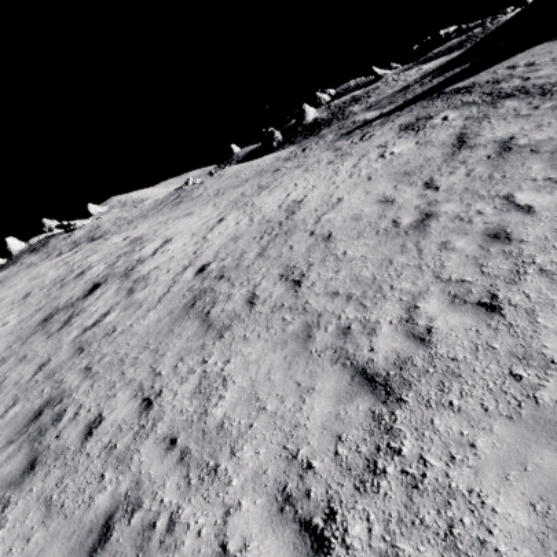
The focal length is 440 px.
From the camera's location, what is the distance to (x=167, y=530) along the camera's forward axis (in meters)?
5.63

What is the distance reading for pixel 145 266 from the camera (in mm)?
16508

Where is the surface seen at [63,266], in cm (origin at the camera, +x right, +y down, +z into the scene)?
(-1143, -68, 2232)

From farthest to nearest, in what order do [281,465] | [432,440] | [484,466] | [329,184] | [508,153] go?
[329,184] → [508,153] → [281,465] → [432,440] → [484,466]

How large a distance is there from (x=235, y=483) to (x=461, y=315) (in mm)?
4047

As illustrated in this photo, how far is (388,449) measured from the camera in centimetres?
557

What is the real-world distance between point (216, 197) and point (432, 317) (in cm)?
2188

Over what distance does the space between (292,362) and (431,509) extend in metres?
3.19

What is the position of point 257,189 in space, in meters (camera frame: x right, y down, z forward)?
(-1.13, -4.74, 22.59)

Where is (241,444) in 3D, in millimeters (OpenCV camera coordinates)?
(-555, 2237, 6419)

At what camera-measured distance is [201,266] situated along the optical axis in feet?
45.4

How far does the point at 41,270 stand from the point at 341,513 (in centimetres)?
2379

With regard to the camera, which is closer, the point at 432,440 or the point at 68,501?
the point at 432,440

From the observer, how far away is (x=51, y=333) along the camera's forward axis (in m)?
13.0

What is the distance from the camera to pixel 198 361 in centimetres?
875

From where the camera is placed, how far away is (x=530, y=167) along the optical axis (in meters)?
10.9

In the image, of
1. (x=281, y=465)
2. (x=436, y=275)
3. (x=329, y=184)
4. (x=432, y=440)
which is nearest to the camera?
(x=432, y=440)

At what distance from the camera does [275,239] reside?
1327cm

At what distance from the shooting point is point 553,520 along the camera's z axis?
14.5 feet

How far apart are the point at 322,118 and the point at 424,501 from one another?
213 ft

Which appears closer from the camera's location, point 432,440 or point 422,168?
point 432,440

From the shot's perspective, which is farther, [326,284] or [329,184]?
[329,184]

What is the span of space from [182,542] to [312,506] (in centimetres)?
158
